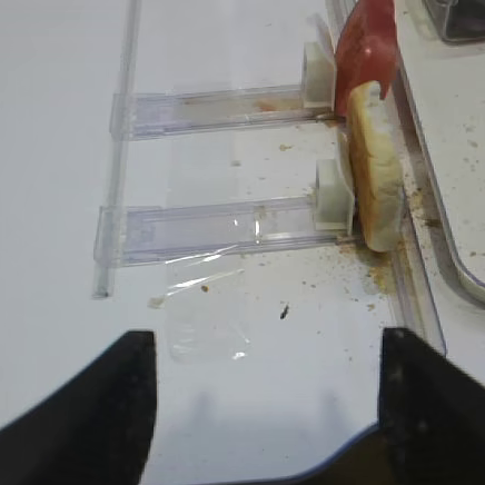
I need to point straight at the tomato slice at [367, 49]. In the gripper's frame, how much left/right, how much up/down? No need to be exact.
6 centimetres to the right, 6 centimetres up.
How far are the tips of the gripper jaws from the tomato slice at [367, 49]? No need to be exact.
Approx. 25 centimetres.
